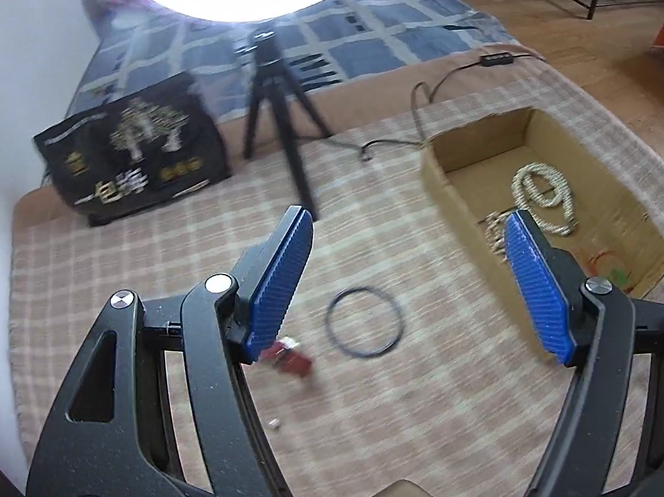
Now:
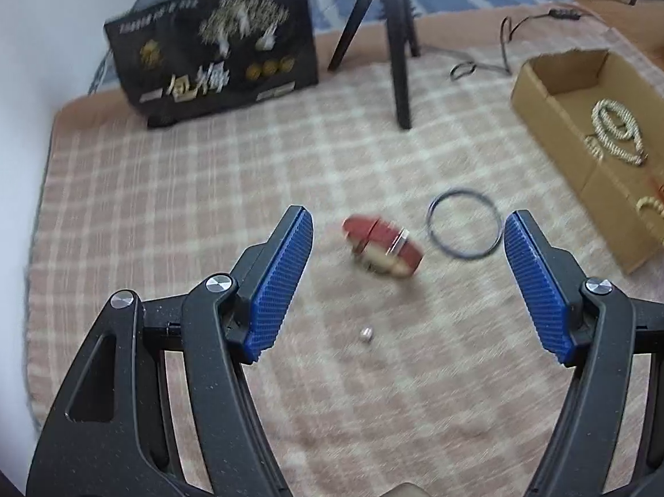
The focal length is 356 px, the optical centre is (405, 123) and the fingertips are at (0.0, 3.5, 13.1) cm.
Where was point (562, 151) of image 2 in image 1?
[467, 239]
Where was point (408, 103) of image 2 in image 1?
[311, 195]
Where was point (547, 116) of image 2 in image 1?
[449, 203]
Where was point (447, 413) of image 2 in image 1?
[352, 492]
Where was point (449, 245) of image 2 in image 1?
[348, 343]
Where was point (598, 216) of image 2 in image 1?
[510, 303]
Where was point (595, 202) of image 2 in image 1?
[508, 288]
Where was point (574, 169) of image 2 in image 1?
[481, 256]
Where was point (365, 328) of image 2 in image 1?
[273, 418]
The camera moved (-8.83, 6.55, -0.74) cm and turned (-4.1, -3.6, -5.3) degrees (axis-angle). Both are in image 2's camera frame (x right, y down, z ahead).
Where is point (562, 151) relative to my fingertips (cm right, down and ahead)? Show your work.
In image 1: (467, 239)
Lens distortion: too large to triangulate
Estimated depth ≈ 33.6 cm
Right of the camera ≈ 15.9 cm
Down from the camera ≈ 2.8 cm
From the fingertips = (right, down, depth) - fingertips = (15.9, 2.8, 33.6) - (0.0, 3.5, 13.1) = (15.9, -0.7, 20.5) cm
Between the fingers? no
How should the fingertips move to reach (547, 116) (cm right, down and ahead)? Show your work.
In image 1: (449, 203)
Lens distortion: too large to triangulate
Estimated depth ≈ 34.7 cm
Right of the camera ≈ 14.7 cm
Down from the camera ≈ -0.7 cm
From the fingertips = (right, down, depth) - fingertips = (14.7, -0.7, 34.7) - (0.0, 3.5, 13.1) = (14.7, -4.2, 21.6) cm
Between the fingers? no
